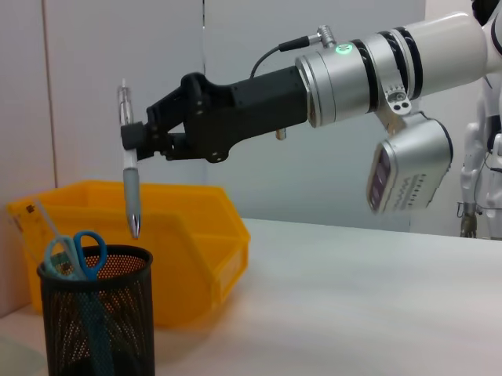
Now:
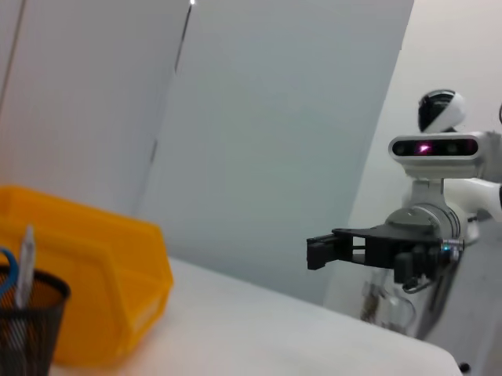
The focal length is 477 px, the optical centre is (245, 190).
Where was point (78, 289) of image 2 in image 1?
[161, 256]
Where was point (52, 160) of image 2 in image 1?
[114, 150]
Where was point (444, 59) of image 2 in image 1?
out of view
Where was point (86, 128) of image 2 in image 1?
[137, 113]
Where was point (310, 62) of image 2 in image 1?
out of view
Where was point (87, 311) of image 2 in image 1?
[175, 274]
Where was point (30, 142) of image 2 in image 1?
[90, 138]
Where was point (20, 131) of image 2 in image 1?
[78, 130]
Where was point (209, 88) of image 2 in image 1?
[244, 44]
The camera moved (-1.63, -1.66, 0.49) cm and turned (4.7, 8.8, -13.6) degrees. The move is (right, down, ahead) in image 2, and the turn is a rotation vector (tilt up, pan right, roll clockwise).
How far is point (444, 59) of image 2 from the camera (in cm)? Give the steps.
In image 1: out of view, so can't triangulate
Estimated depth ≈ 244.8 cm
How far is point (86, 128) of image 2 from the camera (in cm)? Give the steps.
In image 1: (137, 113)
Lens distortion: small
Corrected for the turn = (137, 113) rotated by (-4.7, -8.8, 13.6) degrees = (77, 117)
Parallax in y = 117 − 128 = -11 px
Pixels from centre = 117 − 190 = -73 px
Depth = (focal length × move down − pixels from centre × move ahead) / parallax = (477 × (-1.66) − (-73) × 0.49) / (-11) = (-791.82 − (-35.77)) / (-11) = -756.05 / (-11) = 68.7 cm
